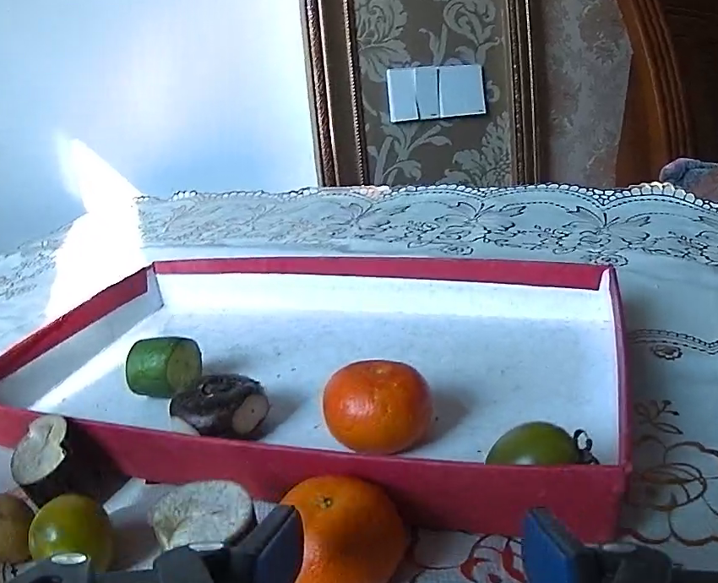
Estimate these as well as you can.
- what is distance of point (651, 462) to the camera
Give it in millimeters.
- ~223 mm.
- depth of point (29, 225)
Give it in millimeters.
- ~936 mm.
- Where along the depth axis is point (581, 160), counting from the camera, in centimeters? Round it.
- ~120 cm.
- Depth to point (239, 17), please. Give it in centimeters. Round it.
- ~93 cm.
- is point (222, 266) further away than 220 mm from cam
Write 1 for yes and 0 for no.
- 1
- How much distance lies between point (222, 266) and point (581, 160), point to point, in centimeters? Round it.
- ~98 cm.
